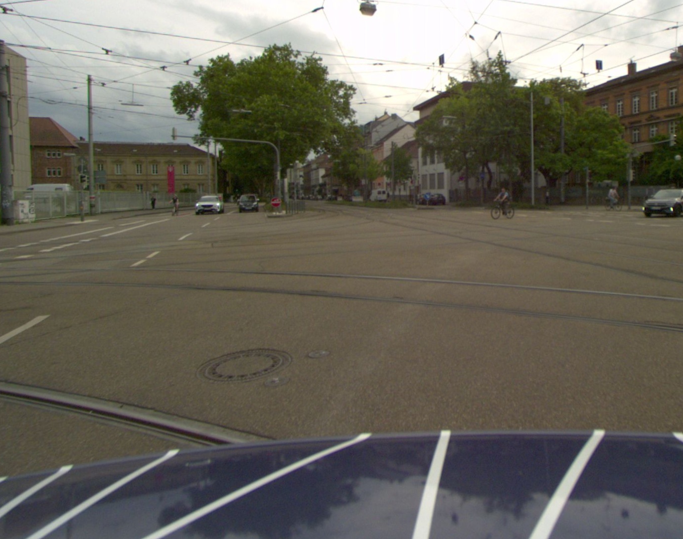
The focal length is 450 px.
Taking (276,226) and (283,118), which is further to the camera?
(283,118)

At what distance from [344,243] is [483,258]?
606 centimetres

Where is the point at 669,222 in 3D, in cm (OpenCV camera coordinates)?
(1377, -180, 1644)

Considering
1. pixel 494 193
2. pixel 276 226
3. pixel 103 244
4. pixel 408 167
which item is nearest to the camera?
pixel 103 244

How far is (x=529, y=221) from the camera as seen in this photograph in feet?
61.9

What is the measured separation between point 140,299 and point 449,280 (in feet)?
16.3

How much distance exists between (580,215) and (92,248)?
68.5 feet

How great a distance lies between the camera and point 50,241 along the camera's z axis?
62.0 feet

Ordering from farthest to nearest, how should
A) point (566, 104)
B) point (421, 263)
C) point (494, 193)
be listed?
1. point (494, 193)
2. point (566, 104)
3. point (421, 263)

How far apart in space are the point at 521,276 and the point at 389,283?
7.75ft

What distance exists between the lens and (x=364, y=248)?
13384mm

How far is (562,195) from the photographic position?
127 feet

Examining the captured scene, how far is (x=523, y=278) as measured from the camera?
23.9 feet

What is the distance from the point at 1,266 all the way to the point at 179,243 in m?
4.73

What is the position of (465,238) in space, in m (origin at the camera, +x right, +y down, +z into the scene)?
(3.87, -0.91, 13.47)

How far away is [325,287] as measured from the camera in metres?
8.24

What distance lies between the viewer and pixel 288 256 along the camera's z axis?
486 inches

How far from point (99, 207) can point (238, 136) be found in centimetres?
1328

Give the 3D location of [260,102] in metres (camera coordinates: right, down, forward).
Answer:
(-6.59, -14.62, 40.54)

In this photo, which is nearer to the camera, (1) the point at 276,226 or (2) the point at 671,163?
(1) the point at 276,226

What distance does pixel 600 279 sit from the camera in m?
6.98

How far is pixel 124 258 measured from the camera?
13371 millimetres

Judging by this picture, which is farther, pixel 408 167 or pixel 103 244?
pixel 408 167
